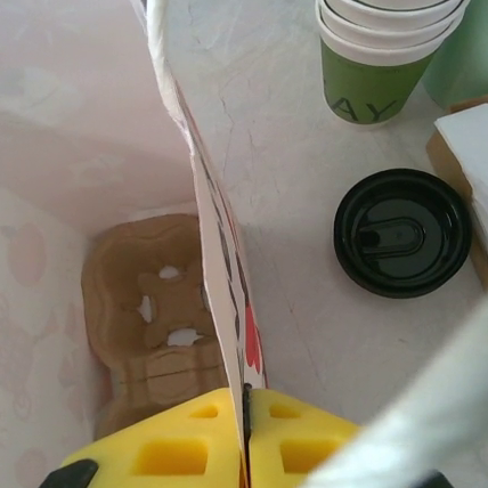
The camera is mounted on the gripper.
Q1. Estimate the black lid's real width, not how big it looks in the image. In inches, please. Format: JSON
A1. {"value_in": 3.5}

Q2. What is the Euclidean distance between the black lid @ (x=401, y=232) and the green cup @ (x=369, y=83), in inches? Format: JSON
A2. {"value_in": 4.2}

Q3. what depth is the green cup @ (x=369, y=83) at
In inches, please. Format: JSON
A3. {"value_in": 11.8}

